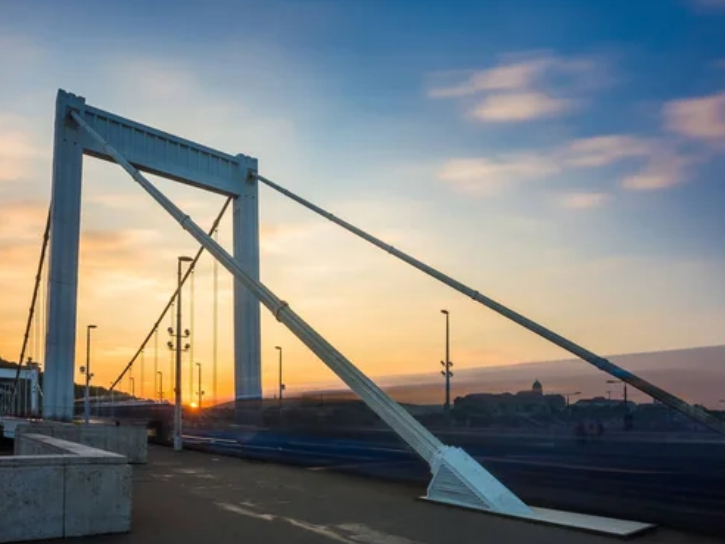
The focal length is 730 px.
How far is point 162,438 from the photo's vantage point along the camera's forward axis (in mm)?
34620

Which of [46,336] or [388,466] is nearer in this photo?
[388,466]

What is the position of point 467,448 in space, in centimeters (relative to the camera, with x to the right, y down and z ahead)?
(389, 654, 2709)

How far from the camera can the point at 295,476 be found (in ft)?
56.9

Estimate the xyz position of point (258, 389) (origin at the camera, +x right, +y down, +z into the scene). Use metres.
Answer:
(-4.07, 4.62, 28.69)

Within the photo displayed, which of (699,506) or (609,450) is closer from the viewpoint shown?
(699,506)

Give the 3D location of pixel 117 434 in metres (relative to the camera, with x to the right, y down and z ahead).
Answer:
(-7.18, 4.75, 21.44)

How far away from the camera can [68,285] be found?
24.2m

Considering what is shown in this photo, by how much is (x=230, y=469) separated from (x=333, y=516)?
8666mm

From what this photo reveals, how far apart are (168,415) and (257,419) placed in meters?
11.0

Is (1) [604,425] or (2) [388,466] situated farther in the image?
(1) [604,425]

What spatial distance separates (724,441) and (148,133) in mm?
24429

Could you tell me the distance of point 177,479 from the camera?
660 inches

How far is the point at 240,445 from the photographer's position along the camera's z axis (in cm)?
3021

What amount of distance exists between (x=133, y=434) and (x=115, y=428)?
1.78 ft

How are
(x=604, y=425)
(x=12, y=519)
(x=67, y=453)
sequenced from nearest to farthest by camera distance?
1. (x=12, y=519)
2. (x=67, y=453)
3. (x=604, y=425)

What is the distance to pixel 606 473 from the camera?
1751 centimetres

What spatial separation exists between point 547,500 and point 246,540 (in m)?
6.03

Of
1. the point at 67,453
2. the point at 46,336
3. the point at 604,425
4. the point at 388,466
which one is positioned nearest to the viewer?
the point at 67,453

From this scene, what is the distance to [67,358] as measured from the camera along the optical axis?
24.1 meters

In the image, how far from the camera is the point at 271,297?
16.6 meters

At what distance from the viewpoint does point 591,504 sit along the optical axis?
12.3m

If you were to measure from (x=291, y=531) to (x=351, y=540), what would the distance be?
104cm
